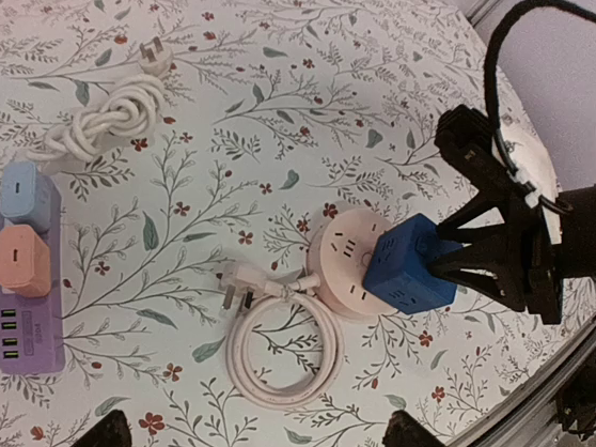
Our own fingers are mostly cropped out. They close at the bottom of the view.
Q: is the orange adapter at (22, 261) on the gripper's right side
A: No.
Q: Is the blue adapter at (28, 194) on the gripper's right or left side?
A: Pretty sure it's left.
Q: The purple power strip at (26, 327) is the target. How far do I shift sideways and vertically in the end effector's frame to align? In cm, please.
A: Shift 17.2 cm left and 6.3 cm down.
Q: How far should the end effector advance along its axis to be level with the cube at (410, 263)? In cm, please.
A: Looks like 17.0 cm.
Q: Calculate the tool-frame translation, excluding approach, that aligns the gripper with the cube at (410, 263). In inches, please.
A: Aligning the claw with the cube at (410, 263) in the gripper frame takes 4.6 in right and 1.4 in down.
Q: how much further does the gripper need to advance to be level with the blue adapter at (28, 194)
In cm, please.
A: Roughly 14.8 cm.
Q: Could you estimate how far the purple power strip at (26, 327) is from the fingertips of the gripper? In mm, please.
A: 219 mm, roughly.
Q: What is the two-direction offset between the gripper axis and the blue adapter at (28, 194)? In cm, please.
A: The gripper should go 15.9 cm left and 2.9 cm up.
